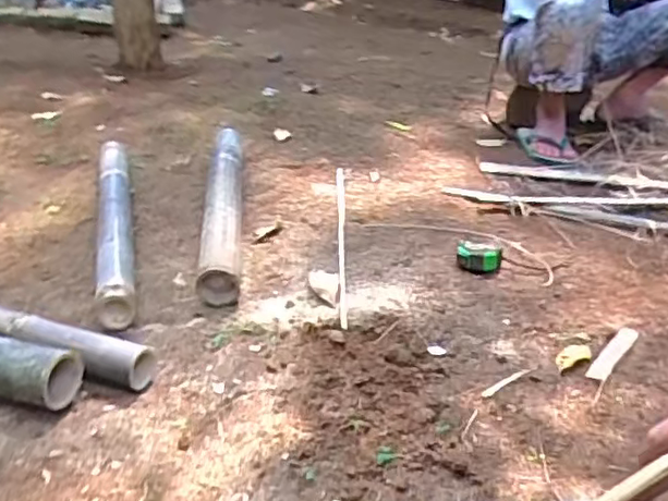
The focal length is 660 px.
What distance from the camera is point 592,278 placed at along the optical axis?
1.121m

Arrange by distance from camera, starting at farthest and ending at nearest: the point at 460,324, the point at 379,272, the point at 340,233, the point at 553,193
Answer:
the point at 553,193 > the point at 340,233 > the point at 379,272 > the point at 460,324

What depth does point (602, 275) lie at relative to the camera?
1.131 meters

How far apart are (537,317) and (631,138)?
974 millimetres

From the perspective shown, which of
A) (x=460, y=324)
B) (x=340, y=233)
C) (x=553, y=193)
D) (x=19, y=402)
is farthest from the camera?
(x=553, y=193)

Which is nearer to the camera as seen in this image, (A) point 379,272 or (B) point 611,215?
(A) point 379,272

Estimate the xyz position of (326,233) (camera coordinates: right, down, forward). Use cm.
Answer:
(-1.5, -3.3, 129.0)

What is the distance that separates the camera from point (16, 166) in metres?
1.535

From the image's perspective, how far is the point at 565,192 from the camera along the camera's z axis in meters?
1.479

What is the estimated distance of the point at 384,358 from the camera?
92.5cm

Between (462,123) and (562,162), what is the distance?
1.429ft

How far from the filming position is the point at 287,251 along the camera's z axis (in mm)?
1213

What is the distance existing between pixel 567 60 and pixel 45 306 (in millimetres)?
1226

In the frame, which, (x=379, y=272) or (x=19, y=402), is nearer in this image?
(x=19, y=402)

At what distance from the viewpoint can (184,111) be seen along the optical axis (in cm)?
189.9

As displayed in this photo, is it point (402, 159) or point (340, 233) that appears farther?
point (402, 159)

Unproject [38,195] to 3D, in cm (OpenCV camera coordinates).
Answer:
(-62.9, -11.7, 141.5)

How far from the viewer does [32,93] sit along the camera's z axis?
6.807ft

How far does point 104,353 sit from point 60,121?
1.188m

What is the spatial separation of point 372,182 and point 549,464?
2.918ft

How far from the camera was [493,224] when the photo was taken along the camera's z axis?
132.6 centimetres

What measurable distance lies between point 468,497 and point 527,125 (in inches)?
55.25

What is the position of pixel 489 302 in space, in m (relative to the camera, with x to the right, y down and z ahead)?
(0.248, 0.082, 1.050)
